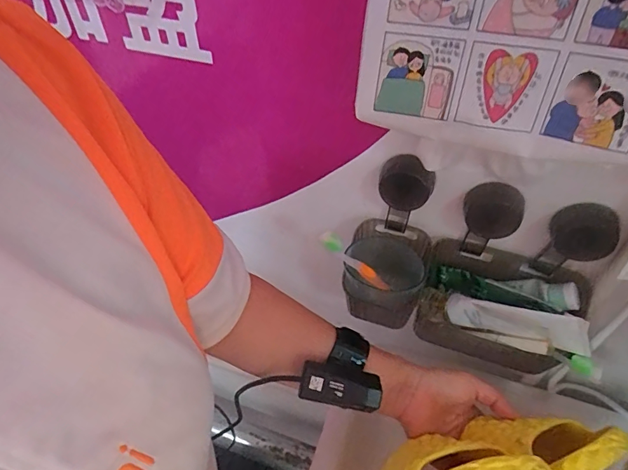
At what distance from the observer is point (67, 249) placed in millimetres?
192

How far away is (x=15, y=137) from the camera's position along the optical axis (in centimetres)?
17.7

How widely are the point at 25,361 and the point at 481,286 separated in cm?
46.7

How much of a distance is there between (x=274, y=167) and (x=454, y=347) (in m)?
0.324

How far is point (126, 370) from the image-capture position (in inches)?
8.72

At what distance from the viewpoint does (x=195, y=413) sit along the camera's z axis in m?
0.272

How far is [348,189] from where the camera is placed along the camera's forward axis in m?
0.522

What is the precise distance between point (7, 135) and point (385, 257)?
397 millimetres

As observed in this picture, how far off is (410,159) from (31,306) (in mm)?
348

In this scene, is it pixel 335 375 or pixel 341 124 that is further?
pixel 341 124

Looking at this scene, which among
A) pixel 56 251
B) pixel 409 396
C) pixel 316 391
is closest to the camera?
pixel 56 251

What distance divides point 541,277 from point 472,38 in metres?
0.320

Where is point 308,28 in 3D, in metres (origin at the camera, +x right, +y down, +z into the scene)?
(-0.005, -0.200, 0.413)

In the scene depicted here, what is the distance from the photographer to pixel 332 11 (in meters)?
0.371

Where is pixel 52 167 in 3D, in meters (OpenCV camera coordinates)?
(-0.116, -0.030, 0.188)

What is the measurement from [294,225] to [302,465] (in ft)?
2.225

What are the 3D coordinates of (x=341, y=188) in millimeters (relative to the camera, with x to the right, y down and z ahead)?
(34, -57, 527)

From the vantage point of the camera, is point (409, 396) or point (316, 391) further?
point (409, 396)

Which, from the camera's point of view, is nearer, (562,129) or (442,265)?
(562,129)

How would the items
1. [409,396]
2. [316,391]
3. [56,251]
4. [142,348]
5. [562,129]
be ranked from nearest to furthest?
[56,251] < [142,348] < [562,129] < [316,391] < [409,396]

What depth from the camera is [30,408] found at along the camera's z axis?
0.177m

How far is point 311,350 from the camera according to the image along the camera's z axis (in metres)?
0.403

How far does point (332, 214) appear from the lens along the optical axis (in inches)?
22.22
